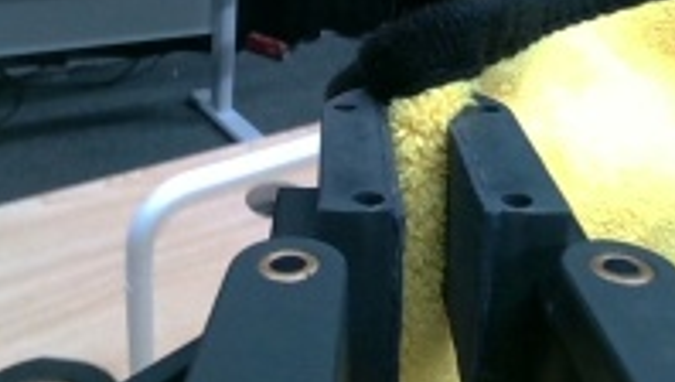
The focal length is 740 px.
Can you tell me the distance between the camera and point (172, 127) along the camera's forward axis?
190.6 cm

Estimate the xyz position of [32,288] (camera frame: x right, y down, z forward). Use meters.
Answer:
(-0.180, 0.056, 0.445)

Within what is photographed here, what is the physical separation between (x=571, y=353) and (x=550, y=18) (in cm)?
7.5

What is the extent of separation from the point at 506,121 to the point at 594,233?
0.156ft

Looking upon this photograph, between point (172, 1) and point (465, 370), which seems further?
point (172, 1)

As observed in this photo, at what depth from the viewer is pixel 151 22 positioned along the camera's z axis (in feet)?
5.869

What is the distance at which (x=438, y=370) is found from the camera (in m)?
0.099

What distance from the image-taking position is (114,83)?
2.077 m

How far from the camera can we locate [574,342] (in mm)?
69

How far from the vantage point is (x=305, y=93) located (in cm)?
219.8

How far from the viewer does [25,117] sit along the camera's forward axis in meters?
1.861

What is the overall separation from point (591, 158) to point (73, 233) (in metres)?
0.419

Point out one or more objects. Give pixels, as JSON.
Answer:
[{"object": "white rack", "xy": [144, 243]}]

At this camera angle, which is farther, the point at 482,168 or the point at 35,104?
the point at 35,104

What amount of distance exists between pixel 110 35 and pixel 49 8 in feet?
0.534

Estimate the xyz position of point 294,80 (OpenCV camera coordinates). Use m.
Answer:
(-0.131, -0.344, 2.266)

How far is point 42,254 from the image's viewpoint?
47.1 centimetres
